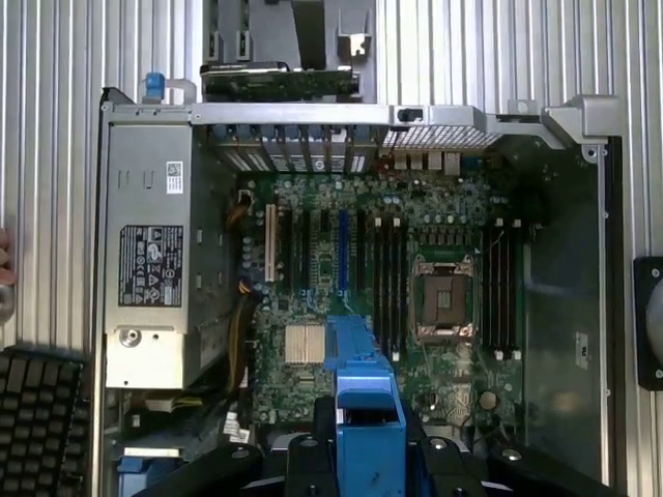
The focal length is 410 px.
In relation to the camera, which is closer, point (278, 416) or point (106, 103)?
point (106, 103)

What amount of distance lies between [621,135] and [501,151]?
0.370 ft

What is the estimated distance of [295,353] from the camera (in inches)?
17.94

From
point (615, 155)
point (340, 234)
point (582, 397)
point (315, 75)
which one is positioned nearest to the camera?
point (615, 155)

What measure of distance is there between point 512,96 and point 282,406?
0.456 meters

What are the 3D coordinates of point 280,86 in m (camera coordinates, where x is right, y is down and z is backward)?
(-0.054, -0.178, -0.434)

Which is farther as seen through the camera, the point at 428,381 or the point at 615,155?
the point at 428,381

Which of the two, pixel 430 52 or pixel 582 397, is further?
pixel 430 52

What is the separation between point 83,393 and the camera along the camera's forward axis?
1.505 ft

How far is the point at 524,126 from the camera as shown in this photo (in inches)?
13.24

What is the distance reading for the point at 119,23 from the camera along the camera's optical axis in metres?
0.488

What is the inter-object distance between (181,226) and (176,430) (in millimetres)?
188

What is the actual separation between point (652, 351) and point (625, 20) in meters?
0.402

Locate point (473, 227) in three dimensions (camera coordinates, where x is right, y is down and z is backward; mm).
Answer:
(165, -30, -468)

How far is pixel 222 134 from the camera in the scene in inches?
13.88

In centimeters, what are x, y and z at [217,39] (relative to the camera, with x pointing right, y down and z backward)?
(-13.0, -24.5, -46.3)

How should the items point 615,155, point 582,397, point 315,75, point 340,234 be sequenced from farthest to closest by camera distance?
point 340,234 → point 315,75 → point 582,397 → point 615,155

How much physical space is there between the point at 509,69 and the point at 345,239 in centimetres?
28.8

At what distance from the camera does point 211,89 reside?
0.439m

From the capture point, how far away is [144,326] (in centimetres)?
32.0

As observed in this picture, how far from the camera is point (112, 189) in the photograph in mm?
322

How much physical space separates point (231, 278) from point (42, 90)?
328 mm

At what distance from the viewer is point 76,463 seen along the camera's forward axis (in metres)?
0.452
